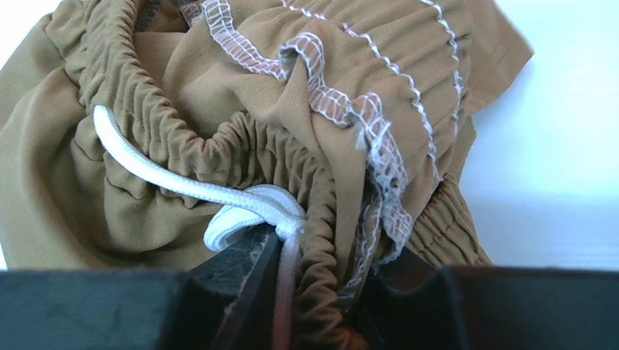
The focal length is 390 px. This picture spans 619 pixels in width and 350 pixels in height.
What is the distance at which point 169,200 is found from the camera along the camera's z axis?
0.139m

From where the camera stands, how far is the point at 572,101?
225 mm

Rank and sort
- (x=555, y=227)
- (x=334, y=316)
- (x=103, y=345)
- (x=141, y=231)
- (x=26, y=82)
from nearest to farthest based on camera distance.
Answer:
(x=103, y=345), (x=334, y=316), (x=141, y=231), (x=26, y=82), (x=555, y=227)

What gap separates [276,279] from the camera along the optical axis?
0.074m

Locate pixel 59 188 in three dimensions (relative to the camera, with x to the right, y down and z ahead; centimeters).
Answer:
(-9.7, 0.5, 15.5)

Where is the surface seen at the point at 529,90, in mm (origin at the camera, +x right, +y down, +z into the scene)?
(136, -52, 230)

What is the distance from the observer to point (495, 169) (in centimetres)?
23.4

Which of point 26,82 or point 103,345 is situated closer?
point 103,345

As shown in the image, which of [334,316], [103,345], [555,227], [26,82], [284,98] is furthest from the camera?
[555,227]

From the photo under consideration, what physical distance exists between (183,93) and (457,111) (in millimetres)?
92

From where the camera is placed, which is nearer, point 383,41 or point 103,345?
point 103,345

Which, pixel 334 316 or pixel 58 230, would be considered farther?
pixel 58 230

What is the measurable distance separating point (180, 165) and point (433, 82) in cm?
8.3

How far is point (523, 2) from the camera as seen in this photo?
229mm

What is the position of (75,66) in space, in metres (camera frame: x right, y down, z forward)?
(-0.094, -0.044, 0.158)

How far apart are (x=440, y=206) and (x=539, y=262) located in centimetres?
13.9

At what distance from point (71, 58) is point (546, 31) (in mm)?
256

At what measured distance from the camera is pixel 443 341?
3.4 centimetres

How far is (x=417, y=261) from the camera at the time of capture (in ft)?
0.281

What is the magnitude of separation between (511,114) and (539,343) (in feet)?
0.766

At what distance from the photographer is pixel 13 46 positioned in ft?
0.975

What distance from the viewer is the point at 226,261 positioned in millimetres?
86
